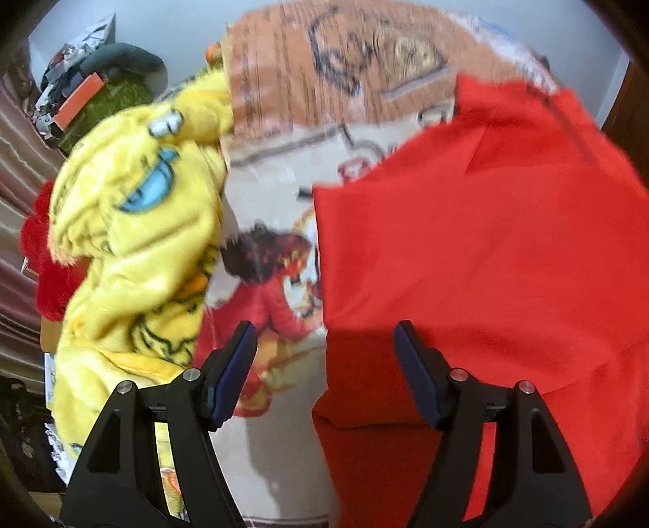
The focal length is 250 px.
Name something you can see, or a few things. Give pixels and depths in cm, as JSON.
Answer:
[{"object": "large red garment", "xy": [479, 252], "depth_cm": 13.9}, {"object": "printed cover", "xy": [275, 178], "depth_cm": 24.7}, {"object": "yellow fleece blanket", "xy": [134, 243], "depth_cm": 13.8}]

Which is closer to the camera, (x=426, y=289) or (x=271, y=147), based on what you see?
(x=426, y=289)

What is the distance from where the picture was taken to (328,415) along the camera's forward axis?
130mm

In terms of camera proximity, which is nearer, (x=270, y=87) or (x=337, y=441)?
(x=337, y=441)

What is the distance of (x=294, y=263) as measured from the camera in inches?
8.09

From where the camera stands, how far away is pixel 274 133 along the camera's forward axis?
26.1 centimetres

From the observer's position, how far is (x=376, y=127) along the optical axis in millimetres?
265

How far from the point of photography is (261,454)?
0.133 metres

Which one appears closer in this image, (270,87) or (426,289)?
(426,289)

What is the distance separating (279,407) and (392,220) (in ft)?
0.532

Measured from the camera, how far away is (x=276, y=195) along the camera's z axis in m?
0.239

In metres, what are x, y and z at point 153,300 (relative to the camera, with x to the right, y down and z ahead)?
(-0.116, 0.026, 0.139)

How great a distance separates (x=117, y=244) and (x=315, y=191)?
0.572 feet

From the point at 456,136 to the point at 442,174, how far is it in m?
0.053

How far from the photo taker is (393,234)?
182mm

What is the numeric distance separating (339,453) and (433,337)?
87mm

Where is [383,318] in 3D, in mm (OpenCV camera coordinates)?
(37, 35, 149)

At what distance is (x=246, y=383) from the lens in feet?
0.539
